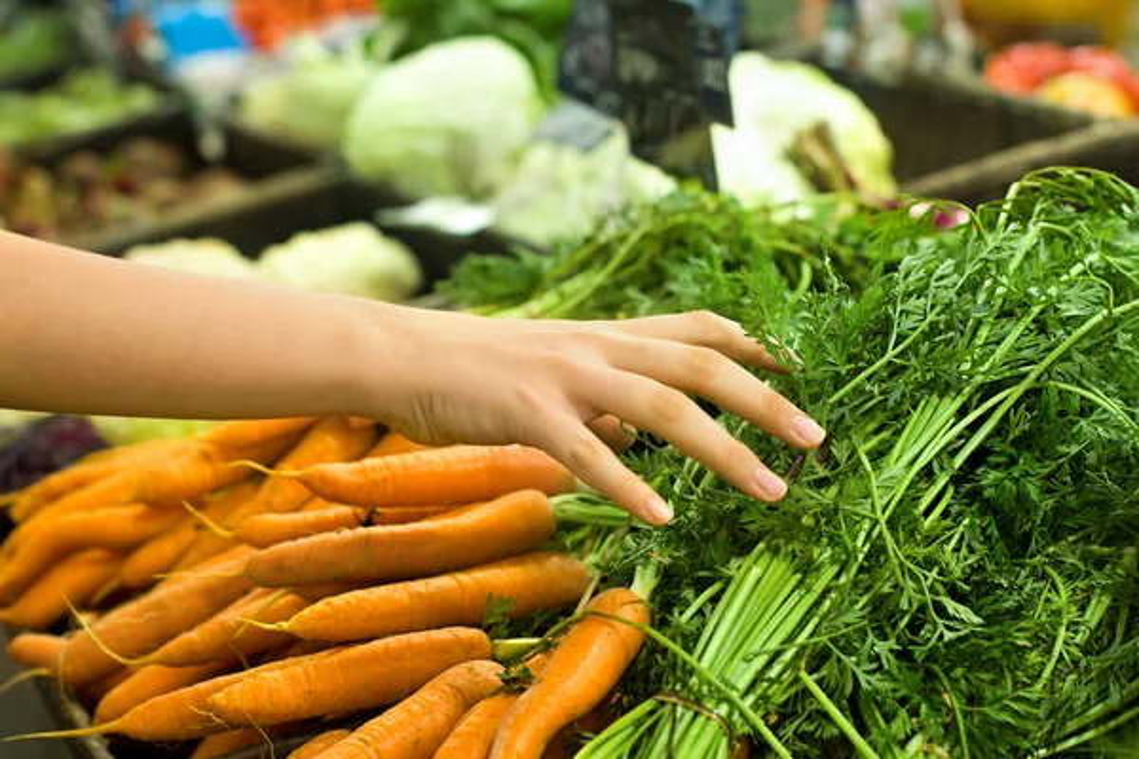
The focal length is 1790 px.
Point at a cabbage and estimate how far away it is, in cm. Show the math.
Pixel: (445, 120)
Opposite edges: (348, 162), (534, 80)
Apparent size = sqrt((534 - 348)**2 + (162 - 80)**2) = 203 px
Real size ~ 17.9 cm
Distance from the camera = focal length * real size / apparent size = 1790 * 17.9 / 203 = 157.8 cm
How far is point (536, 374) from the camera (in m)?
0.91
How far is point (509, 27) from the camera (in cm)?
169.2
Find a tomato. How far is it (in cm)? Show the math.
Pixel: (1088, 95)
Opposite edges: (1043, 86), (1134, 105)
Apparent size = sqrt((1134 - 1043)**2 + (105 - 86)**2) = 93 px
Real size ~ 8.2 cm
Distance from the camera = focal length * real size / apparent size = 1790 * 8.2 / 93 = 157.8 cm
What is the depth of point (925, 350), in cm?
94.5
